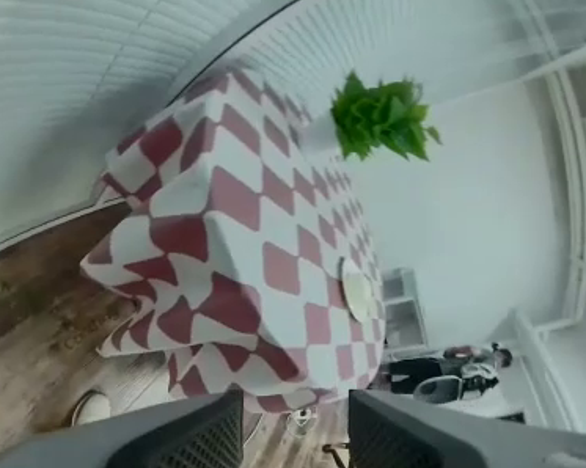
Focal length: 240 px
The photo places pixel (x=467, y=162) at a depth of 2.18 metres.
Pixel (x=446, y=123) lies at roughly 2.12 metres from the camera.
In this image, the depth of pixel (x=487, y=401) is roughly 1.86 metres.
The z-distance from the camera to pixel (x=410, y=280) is 2.55 metres.
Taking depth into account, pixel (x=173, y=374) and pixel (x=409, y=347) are 2.90 metres apart.
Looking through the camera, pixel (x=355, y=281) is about 0.55 metres away.
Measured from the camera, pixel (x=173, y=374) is 0.41 metres away.
